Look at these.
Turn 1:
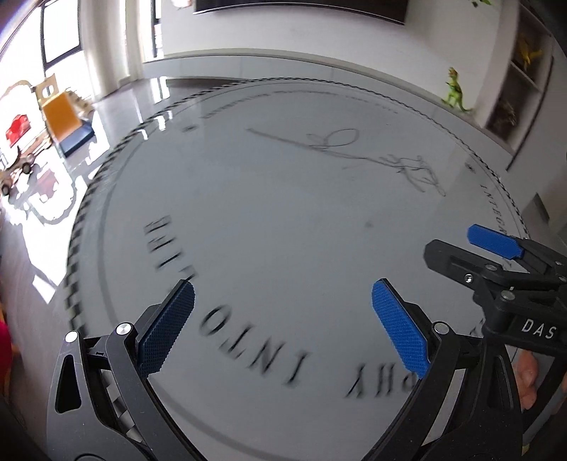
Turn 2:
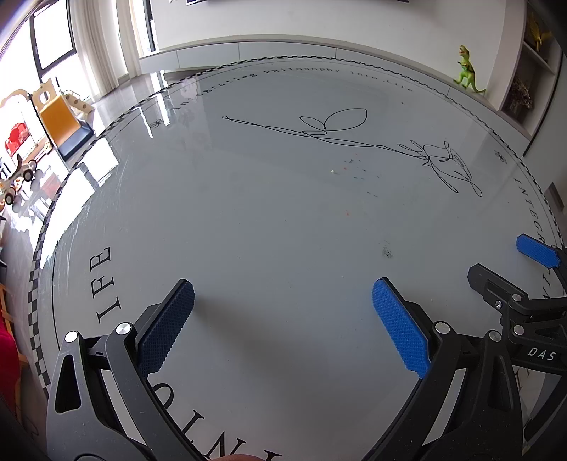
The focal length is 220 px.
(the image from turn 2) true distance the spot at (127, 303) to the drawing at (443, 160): 0.313 metres.
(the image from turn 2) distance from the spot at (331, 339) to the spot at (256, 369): 0.041 metres.
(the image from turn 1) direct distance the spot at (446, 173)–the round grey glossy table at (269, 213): 0.309 metres.
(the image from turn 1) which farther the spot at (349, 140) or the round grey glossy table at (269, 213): The spot at (349, 140).
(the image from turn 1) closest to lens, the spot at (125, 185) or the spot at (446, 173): The spot at (125, 185).
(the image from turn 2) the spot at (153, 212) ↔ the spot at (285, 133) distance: 0.139 metres.
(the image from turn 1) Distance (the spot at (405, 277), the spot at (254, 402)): 0.157 metres.
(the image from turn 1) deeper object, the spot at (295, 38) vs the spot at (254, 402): The spot at (295, 38).
